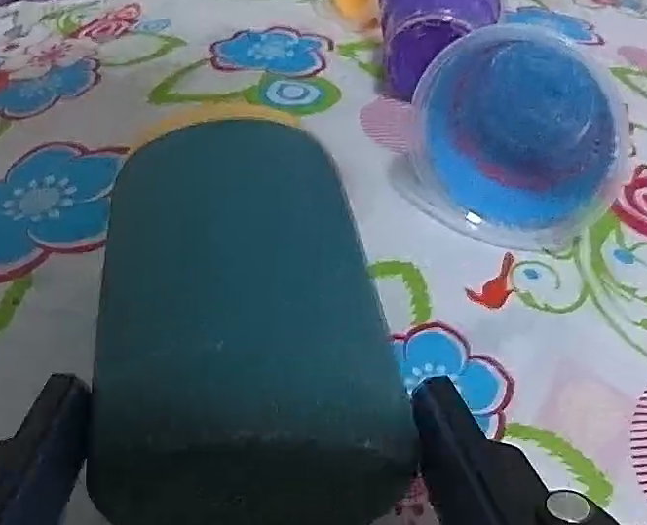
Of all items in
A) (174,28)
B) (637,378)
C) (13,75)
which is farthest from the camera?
(174,28)

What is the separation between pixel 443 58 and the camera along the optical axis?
0.193 metres

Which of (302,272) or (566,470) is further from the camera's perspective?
(566,470)

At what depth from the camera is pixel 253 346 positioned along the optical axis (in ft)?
0.326

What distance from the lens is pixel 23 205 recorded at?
0.733ft

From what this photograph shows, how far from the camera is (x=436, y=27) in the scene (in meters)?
0.258

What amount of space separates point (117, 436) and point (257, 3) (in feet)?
1.334

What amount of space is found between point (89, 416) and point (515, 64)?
6.66 inches

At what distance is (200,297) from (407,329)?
8.7 centimetres

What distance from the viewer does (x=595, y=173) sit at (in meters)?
0.198

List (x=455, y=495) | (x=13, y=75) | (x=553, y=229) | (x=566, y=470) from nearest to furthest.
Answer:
(x=455, y=495) < (x=566, y=470) < (x=553, y=229) < (x=13, y=75)

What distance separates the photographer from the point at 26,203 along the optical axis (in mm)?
223

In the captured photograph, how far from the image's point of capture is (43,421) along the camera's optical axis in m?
0.093

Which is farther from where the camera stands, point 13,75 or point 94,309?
point 13,75

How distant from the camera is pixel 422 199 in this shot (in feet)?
0.757

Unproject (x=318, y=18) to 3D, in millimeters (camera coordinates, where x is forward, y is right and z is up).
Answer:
(400, -1, 172)

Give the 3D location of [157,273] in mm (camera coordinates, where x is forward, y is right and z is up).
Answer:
(115, -32, -2)

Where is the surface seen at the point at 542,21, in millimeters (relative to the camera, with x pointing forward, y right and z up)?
(418, 175, 183)

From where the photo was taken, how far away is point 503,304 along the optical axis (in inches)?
7.39

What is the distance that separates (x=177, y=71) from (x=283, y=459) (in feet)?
0.914

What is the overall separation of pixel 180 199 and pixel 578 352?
12.6 cm

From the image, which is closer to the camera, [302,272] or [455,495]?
[455,495]

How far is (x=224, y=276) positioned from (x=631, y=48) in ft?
1.338
